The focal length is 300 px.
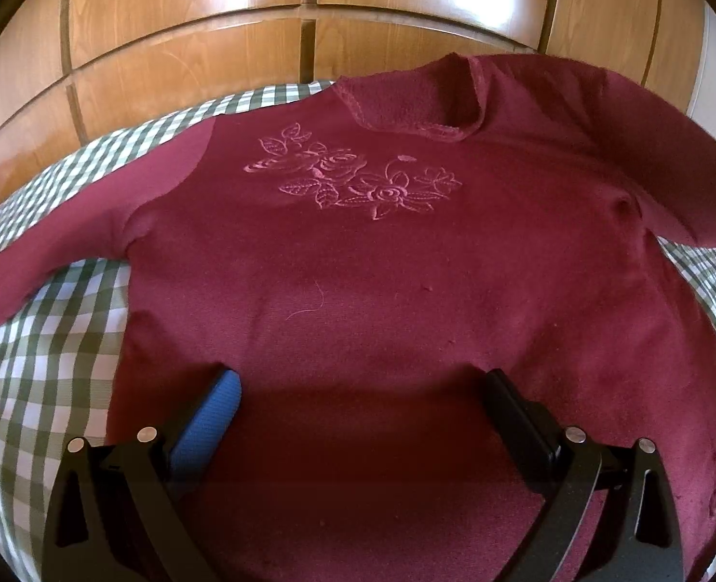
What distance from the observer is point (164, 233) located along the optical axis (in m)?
0.131

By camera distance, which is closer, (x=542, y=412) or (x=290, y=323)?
(x=542, y=412)

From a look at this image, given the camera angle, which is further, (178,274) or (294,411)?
(178,274)

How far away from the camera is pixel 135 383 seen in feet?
0.283

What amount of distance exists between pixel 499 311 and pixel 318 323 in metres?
0.072

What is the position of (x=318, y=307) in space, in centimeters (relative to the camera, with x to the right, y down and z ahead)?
(-1.5, 0.6, 11.1)

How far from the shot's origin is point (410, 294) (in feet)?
0.379

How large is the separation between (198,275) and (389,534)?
12.0 cm

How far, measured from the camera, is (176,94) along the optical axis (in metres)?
0.319

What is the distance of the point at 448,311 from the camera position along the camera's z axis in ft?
0.369

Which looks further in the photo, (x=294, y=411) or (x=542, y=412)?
(x=294, y=411)

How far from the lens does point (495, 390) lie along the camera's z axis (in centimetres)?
8.7

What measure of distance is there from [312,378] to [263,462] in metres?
0.033

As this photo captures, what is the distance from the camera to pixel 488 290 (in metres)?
0.118

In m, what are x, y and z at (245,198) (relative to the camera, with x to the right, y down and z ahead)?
(-0.061, -0.050, 0.147)

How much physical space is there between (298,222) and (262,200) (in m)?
0.028

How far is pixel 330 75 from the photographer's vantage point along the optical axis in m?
0.364
